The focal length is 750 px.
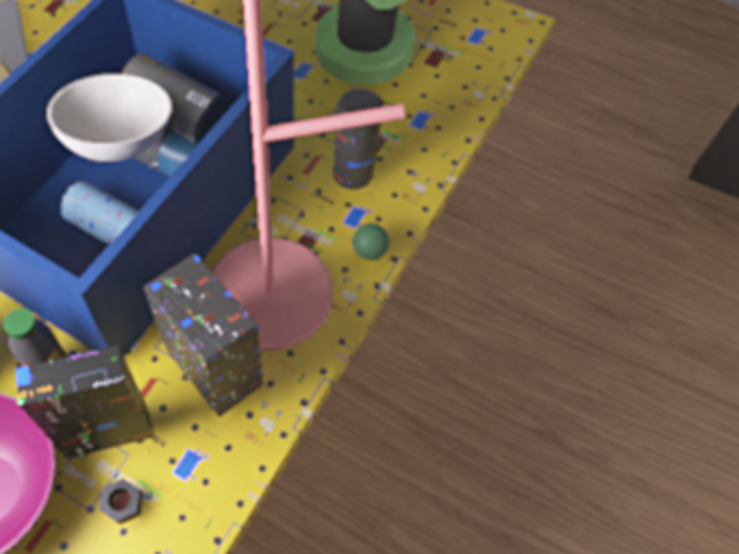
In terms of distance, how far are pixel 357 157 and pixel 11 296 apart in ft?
1.47

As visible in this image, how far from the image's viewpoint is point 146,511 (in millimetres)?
744

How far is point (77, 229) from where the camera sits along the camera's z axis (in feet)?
2.98

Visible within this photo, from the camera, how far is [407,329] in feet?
5.14

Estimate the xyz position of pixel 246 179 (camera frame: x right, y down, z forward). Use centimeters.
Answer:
(-15.2, -12.0, 90.7)

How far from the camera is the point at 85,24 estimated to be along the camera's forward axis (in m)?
0.87

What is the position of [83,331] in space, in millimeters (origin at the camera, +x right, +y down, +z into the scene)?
(-312, 59, 778)

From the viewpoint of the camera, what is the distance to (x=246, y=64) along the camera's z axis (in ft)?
2.94

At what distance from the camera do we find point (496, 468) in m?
1.44

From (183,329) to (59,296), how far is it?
146mm

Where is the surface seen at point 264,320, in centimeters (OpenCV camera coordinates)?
(-12.3, 5.0, 85.4)

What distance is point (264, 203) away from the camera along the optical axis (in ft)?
2.35

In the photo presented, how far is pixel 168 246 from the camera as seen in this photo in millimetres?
798

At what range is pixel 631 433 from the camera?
58.96 inches
